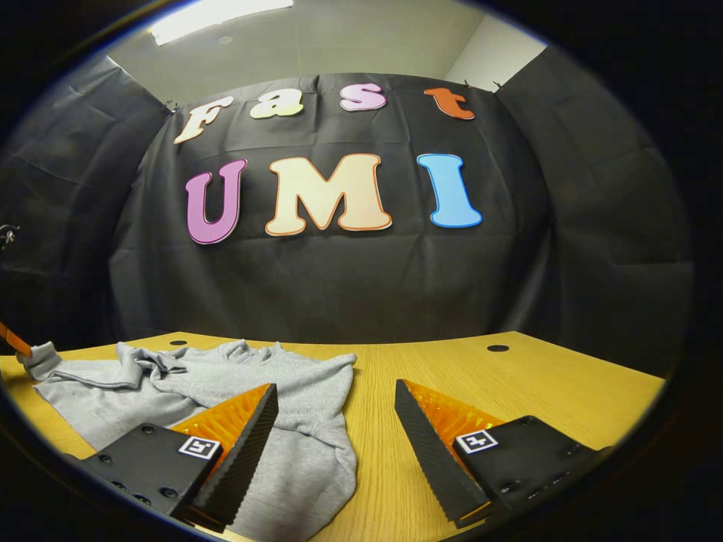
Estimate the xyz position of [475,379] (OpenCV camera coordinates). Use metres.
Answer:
(0.208, 0.213, 0.352)

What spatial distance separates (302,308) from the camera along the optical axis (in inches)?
26.21

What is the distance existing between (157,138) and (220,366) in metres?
1.149

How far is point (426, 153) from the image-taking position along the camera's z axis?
28.21 inches

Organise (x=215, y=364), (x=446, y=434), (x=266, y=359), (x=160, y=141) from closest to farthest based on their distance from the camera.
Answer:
(x=446, y=434) → (x=215, y=364) → (x=266, y=359) → (x=160, y=141)

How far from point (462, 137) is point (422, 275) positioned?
0.630m

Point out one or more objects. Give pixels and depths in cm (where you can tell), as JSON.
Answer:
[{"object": "sweatshirt", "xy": [309, 391], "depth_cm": 31.2}, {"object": "table", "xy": [531, 384]}]

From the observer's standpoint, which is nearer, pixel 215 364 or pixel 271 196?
pixel 215 364

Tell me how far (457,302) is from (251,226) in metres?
0.674

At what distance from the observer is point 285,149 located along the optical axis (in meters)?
0.694

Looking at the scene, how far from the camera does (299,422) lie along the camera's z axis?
0.716 feet

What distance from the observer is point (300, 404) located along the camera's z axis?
0.882 feet

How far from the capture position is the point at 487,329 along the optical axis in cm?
68.1

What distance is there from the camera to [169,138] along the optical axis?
2.134 feet

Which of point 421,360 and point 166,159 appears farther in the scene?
point 166,159

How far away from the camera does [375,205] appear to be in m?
0.693

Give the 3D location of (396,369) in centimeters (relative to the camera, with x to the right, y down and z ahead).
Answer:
(7.4, 21.9, 44.0)

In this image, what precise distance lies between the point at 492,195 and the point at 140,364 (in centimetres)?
106.7
